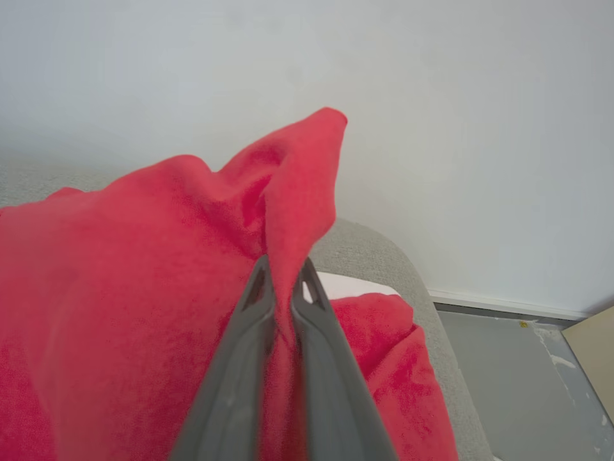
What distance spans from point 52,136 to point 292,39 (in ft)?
0.956

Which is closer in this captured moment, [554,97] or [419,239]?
[554,97]

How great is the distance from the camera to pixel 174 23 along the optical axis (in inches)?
11.41

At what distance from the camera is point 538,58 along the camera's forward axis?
0.337 meters

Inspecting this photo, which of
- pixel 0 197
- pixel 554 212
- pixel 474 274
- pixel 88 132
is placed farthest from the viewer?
pixel 474 274

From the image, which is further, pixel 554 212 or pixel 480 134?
pixel 554 212

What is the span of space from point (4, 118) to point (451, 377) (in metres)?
0.515

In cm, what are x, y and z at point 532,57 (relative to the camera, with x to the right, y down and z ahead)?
(23.4, -17.9, 33.6)

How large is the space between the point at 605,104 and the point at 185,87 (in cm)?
48.0

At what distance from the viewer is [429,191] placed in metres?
0.443

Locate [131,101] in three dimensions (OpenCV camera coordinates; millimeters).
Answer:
(-187, -137, 331)

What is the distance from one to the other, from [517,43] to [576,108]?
0.408 feet

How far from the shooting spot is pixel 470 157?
1.350 feet

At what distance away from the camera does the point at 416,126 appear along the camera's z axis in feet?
1.240

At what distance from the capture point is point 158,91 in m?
0.328

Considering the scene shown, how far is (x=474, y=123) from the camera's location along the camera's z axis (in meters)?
0.380

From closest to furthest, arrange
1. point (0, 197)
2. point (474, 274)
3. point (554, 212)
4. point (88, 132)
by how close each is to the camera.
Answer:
point (0, 197) < point (88, 132) < point (554, 212) < point (474, 274)

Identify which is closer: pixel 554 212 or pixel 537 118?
pixel 537 118

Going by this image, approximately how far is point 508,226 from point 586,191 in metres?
0.111

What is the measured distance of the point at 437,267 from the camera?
1.831ft

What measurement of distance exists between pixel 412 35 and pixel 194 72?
216mm

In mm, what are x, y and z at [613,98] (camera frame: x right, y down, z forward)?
(358, -154, 370)

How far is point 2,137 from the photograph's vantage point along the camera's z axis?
34.2cm
